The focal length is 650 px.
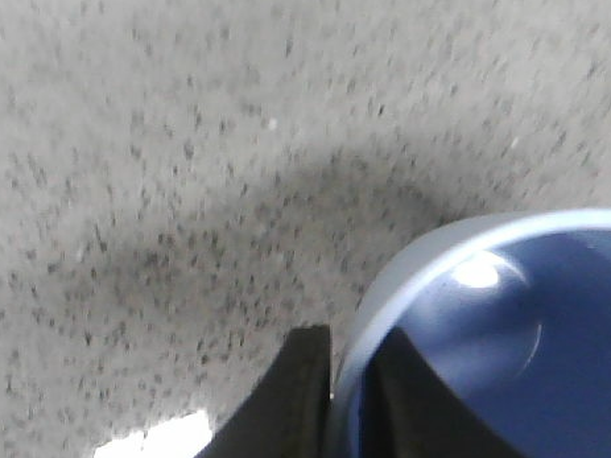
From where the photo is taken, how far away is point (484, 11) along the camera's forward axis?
21.4cm

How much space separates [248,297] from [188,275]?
0.020 metres

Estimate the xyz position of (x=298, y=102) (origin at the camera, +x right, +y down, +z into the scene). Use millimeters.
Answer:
(-2, -41, 209)

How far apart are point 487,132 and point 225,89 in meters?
0.087

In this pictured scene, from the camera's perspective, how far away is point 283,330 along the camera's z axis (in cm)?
20.6

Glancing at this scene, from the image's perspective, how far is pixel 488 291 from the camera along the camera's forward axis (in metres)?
0.188

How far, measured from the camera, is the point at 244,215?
206 millimetres

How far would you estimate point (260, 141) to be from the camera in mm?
208

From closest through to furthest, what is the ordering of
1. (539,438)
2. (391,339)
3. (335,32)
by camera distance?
(391,339) < (539,438) < (335,32)

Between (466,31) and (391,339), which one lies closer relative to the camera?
(391,339)

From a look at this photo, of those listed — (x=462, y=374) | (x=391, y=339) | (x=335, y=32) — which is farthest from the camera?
(x=335, y=32)

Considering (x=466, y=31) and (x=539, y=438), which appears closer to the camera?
(x=539, y=438)

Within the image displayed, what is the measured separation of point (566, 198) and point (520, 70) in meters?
0.046

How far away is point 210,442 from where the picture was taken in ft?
0.261

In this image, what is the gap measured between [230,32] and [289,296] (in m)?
0.086

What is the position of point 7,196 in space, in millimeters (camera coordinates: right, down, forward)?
(-89, -10, 202)

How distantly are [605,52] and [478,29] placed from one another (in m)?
0.045

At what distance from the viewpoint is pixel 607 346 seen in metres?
0.157

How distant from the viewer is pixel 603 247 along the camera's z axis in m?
0.147

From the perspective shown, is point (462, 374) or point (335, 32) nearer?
point (462, 374)

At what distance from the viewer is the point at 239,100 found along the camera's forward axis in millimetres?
208

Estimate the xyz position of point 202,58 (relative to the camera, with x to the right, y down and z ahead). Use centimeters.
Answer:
(-3.2, -5.4, 20.8)

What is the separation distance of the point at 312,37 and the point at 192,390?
0.386ft
